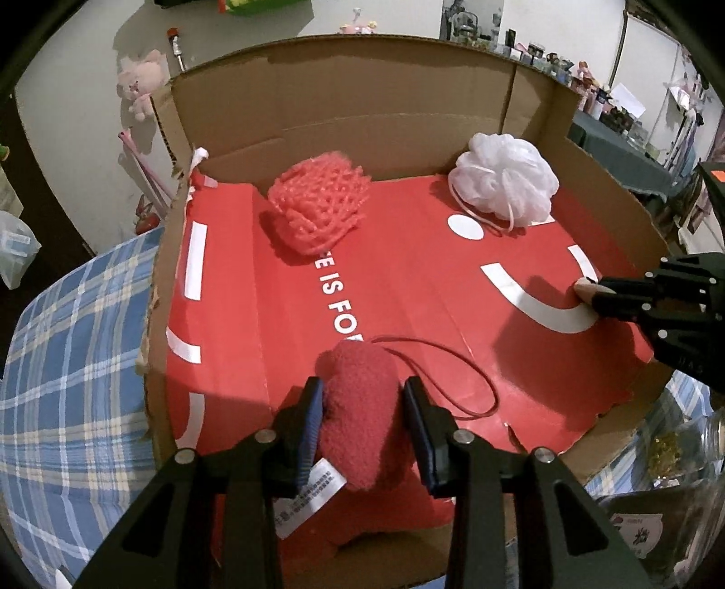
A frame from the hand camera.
depth reading for point <550, 241>	0.211 m
range point <550, 241> to point <389, 485>	0.244 m
estimated depth of point <153, 196>	0.859 m
depth at point <210, 233>	0.155 m
